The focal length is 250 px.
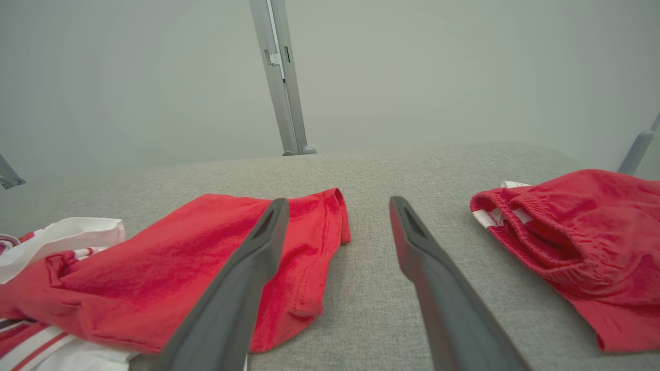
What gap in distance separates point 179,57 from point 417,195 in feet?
2.122

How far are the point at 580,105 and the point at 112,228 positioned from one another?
0.952 metres

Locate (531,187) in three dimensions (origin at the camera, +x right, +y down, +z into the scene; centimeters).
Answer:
(19.0, 0.2, 23.6)

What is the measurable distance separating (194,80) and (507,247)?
0.717 meters

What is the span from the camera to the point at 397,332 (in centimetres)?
16.8

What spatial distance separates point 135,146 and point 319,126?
55.1 cm

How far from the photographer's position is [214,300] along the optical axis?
0.063 m

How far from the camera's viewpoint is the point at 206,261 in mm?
194

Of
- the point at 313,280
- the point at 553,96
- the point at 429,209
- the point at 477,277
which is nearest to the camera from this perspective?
the point at 313,280

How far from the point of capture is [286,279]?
0.176 metres

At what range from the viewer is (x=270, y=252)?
8.3cm

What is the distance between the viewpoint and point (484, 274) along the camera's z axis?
0.196m

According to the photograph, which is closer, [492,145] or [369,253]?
[369,253]

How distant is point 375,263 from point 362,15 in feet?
1.821

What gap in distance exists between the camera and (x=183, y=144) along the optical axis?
73.1 centimetres

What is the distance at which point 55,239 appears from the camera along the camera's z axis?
21.2 centimetres

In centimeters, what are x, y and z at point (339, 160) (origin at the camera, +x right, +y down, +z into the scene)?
(1.4, -3.8, 39.0)

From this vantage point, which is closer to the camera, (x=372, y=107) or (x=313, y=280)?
(x=313, y=280)

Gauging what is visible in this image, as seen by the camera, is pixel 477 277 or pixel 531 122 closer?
pixel 477 277

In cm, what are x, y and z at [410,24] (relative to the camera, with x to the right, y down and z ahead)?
(17.9, -35.5, 55.5)

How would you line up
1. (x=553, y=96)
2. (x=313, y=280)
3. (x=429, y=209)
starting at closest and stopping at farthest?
(x=313, y=280), (x=429, y=209), (x=553, y=96)

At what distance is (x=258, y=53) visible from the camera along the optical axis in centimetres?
59.4
